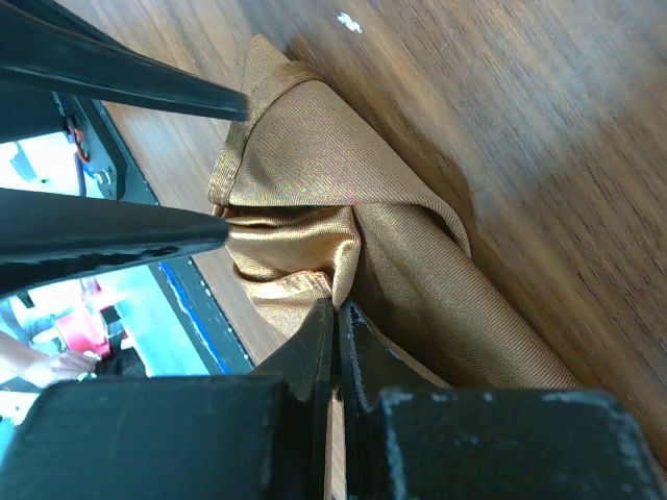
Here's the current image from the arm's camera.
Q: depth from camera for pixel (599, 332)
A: approx. 9.2 cm
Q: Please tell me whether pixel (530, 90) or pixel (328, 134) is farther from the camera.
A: pixel (328, 134)
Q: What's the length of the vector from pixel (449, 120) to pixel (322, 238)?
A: approx. 5.4 cm
